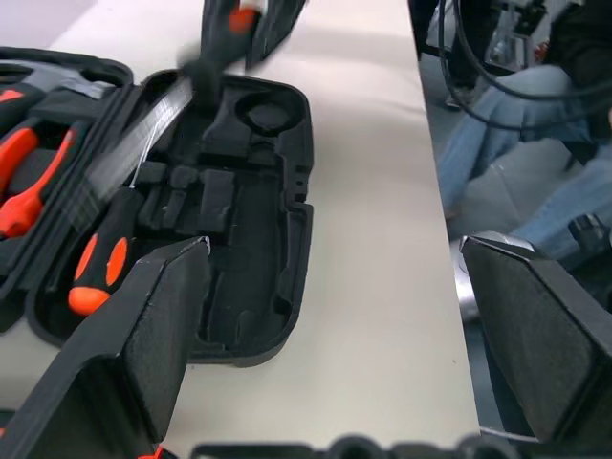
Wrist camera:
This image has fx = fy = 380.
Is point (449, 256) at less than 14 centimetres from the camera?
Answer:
no
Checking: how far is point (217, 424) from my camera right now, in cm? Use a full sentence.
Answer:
Looking through the camera, point (217, 424) is about 18.8 centimetres away.
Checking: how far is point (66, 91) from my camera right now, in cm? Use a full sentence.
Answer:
Seen from the camera, point (66, 91) lies at a depth of 29.9 centimetres.
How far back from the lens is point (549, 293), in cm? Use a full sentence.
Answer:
The distance between the lens and point (549, 293) is 7.0 centimetres.
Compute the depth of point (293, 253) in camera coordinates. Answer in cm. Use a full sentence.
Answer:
Point (293, 253) sits 22.7 centimetres from the camera.
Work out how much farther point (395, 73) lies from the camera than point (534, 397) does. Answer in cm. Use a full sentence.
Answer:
Point (395, 73) sits deeper in the scene than point (534, 397), by 34.2 centimetres.
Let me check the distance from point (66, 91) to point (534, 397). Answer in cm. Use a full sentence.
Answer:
The distance from point (66, 91) to point (534, 397) is 35.7 centimetres.
